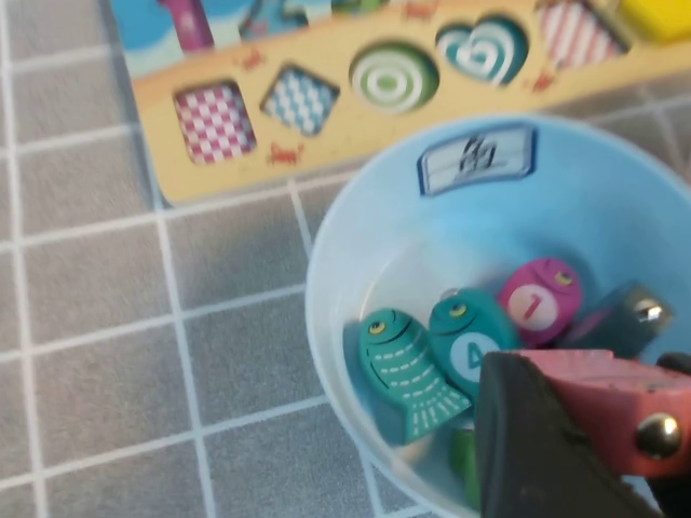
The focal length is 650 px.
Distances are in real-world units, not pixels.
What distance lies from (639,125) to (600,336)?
117mm

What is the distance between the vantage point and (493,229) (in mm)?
228

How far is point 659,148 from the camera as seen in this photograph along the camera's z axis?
0.816ft

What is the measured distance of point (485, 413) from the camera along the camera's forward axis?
113mm

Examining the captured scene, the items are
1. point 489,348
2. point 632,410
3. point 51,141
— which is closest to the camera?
point 632,410

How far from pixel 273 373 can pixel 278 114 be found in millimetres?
98

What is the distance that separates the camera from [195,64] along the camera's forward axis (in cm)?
25.5

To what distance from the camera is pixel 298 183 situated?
0.785 feet

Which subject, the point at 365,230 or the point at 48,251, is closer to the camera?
the point at 365,230

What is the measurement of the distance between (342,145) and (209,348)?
8.8 cm

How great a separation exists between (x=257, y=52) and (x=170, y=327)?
0.114m

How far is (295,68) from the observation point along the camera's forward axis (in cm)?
25.6

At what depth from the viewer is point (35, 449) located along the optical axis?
7.85 inches

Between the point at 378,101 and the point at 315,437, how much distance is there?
128 mm

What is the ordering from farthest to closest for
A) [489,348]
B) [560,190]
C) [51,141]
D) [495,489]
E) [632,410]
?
[51,141]
[560,190]
[489,348]
[632,410]
[495,489]

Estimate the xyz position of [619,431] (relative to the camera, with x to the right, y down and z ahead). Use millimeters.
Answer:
(39, 24, 96)

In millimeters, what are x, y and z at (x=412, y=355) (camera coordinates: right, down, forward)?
(20, 27, 198)

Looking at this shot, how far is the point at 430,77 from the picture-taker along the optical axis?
10.14 inches

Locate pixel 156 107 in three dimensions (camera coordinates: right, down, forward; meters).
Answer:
(-0.071, -0.059, 0.245)

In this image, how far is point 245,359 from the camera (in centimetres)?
21.2

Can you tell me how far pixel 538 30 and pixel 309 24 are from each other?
92 millimetres

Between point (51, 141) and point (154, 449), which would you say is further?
point (51, 141)
